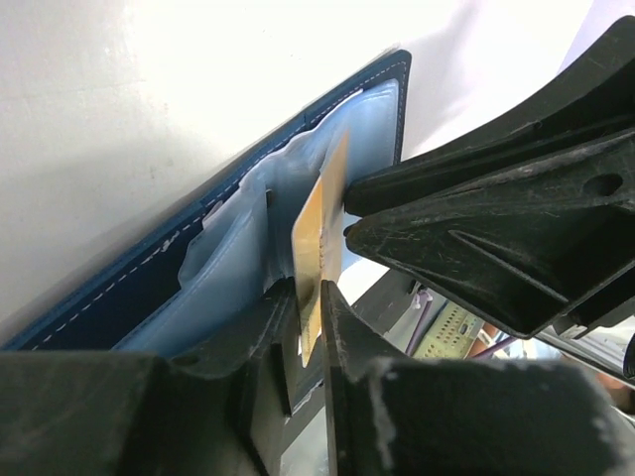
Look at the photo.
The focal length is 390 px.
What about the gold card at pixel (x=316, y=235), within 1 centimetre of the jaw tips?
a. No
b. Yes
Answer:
a. No
